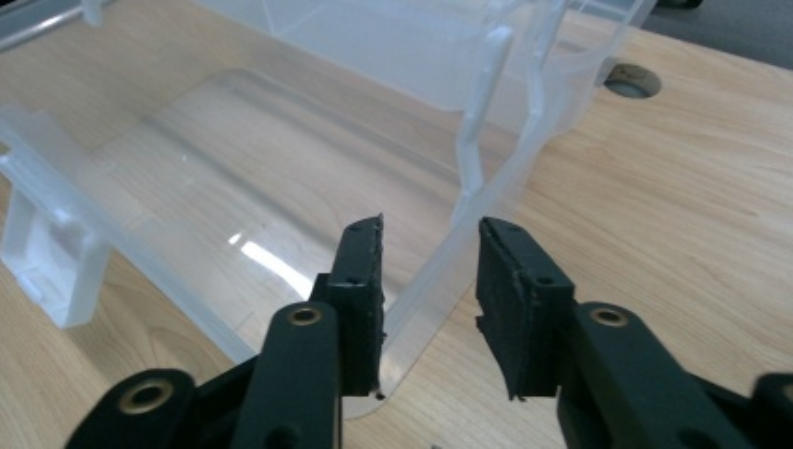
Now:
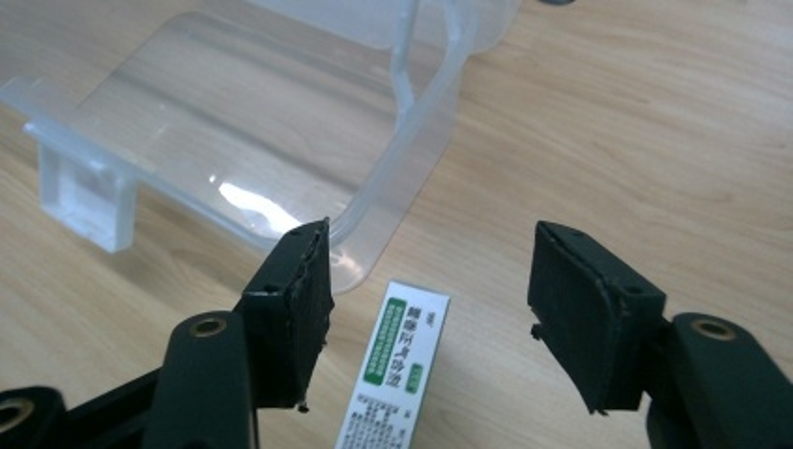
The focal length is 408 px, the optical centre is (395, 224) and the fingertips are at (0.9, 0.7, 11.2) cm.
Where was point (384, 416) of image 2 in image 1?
out of view
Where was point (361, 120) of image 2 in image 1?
[404, 198]
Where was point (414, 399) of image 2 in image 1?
out of view
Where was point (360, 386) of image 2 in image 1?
out of view
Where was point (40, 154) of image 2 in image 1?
[12, 195]
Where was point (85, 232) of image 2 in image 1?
[38, 296]
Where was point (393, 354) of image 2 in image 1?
out of view
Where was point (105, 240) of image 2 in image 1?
[59, 310]
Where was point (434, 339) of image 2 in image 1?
out of view
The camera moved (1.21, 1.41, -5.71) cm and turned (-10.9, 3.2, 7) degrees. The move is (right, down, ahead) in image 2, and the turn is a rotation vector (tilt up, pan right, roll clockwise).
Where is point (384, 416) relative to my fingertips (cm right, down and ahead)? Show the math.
Match in image 1: out of view, so can't triangulate
Depth ~ 15.7 cm
Right of the camera = (x - centre x) * depth / focal length = (384 - 395) * 15.7 / 408 = -0.4 cm
Down from the camera = (y - centre y) * depth / focal length = (416 - 224) * 15.7 / 408 = 7.4 cm
Offset = (right, down, depth) - fingertips = (-0.4, 7.4, 15.7) - (0.9, 0.7, 11.2) = (-1.3, 6.7, 4.5) cm
Would closing now pinch that exact spot? no
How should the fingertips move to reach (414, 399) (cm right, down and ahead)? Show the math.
Match in image 1: out of view, so can't triangulate
Depth ~ 15.8 cm
Right of the camera = (x - centre x) * depth / focal length = (414 - 395) * 15.8 / 408 = 0.7 cm
Down from the camera = (y - centre y) * depth / focal length = (399 - 224) * 15.8 / 408 = 6.8 cm
Offset = (right, down, depth) - fingertips = (0.7, 6.8, 15.8) - (0.9, 0.7, 11.2) = (-0.2, 6.1, 4.6) cm
Would closing now pinch that exact spot? no
